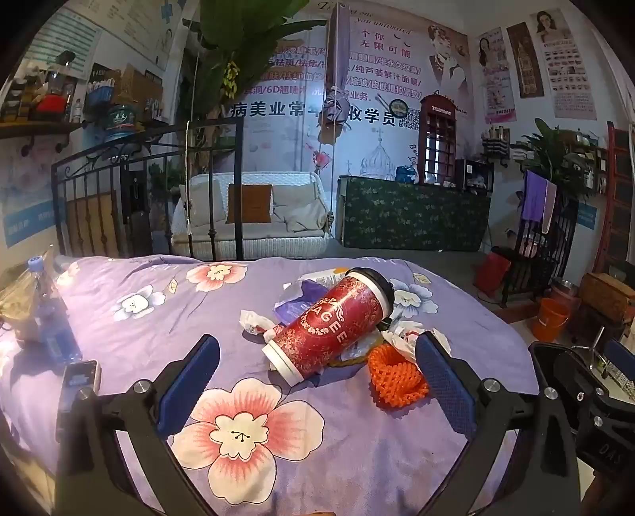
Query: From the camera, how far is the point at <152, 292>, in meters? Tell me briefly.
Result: The range from the camera to the point at <152, 292> is 0.47 m.
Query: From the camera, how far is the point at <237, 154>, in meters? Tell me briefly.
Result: The range from the camera to the point at <237, 154> is 0.89 m.
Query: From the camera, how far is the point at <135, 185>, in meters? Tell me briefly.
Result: The range from the camera to the point at <135, 185> is 1.35 m.
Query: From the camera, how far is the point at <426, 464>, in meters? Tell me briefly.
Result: The range from the camera to the point at <426, 464> is 0.16 m.
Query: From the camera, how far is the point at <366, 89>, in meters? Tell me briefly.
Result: The range from the camera to the point at <366, 89> is 2.34 m.
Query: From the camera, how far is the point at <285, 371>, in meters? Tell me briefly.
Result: The range from the camera to the point at <285, 371> is 0.26 m.
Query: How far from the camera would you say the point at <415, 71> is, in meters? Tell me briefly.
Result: Looking through the camera, the point at <415, 71> is about 2.25 m away.
